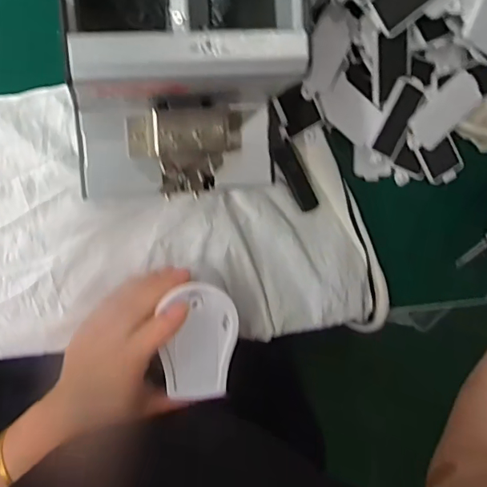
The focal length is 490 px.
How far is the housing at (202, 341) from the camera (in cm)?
36.0
